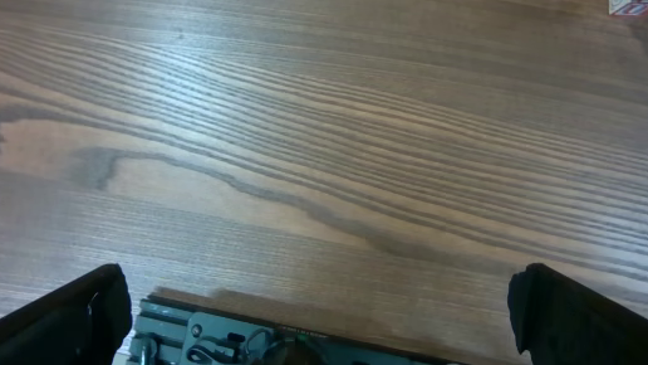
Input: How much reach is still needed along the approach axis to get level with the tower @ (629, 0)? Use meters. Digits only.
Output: 0.32
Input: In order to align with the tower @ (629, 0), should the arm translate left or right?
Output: right
